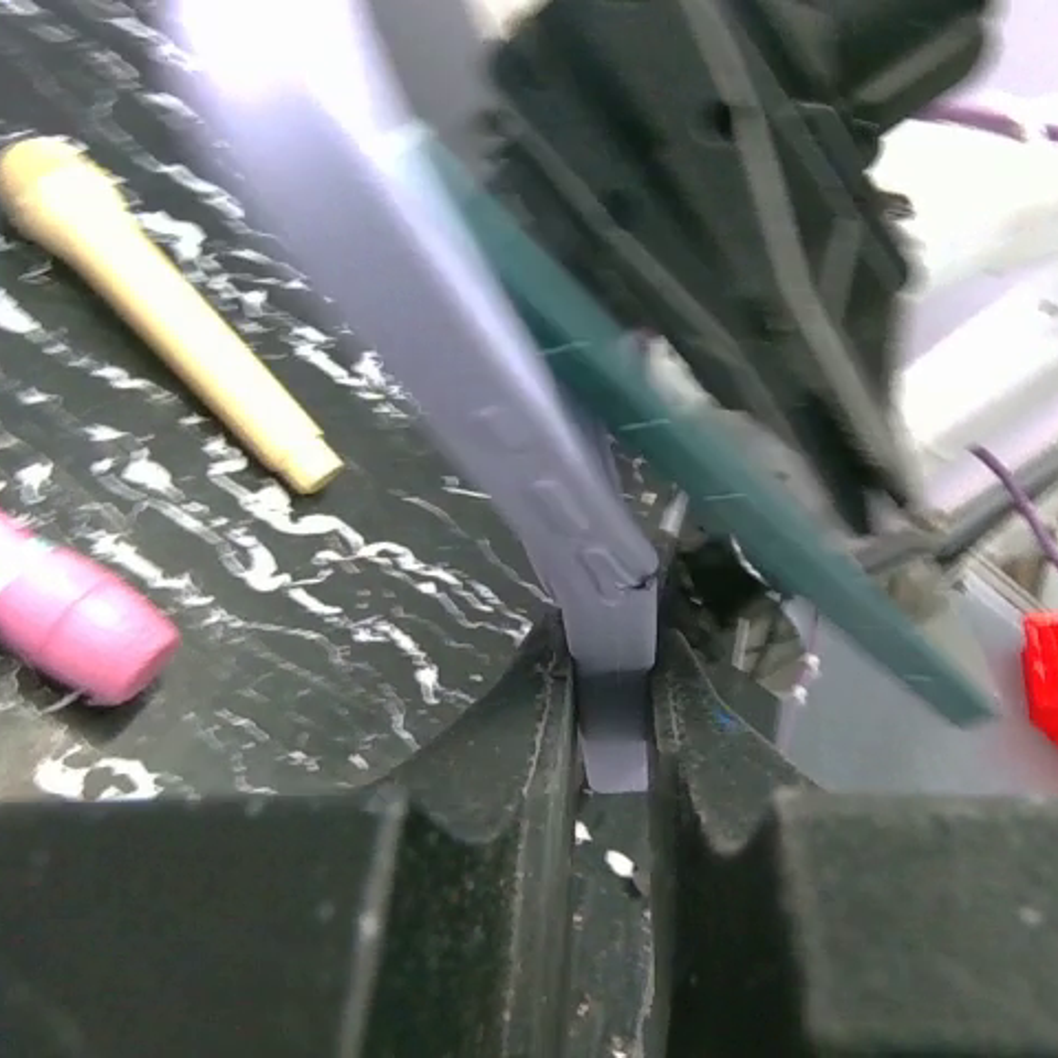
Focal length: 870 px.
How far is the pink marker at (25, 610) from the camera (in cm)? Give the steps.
True size: about 4.3 cm
Edge pixels: (5, 645), (63, 549)
Apparent size = sqrt((63 - 5)^2 + (645 - 549)^2) = 112 px
Distance from the camera = focal length * true size / apparent size = 870 * 4.3 / 112 = 33.4 cm
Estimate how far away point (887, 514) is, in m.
0.160
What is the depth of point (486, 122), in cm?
18.4
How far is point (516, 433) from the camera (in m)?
0.088
